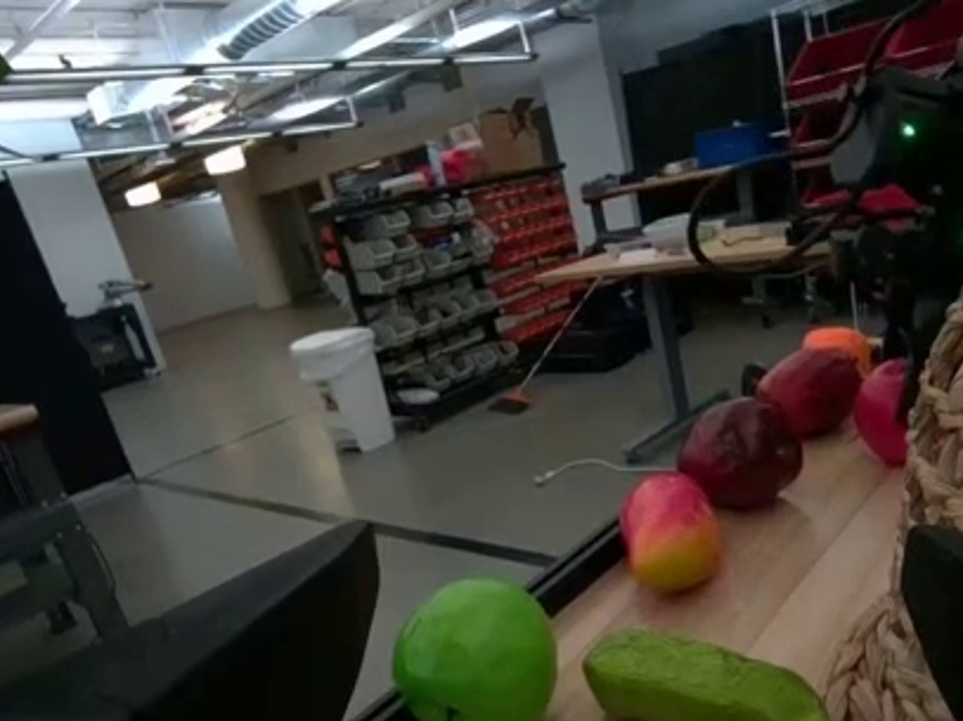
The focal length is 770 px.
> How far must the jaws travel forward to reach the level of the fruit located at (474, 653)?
0.211 m
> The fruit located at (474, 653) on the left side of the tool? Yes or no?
Yes
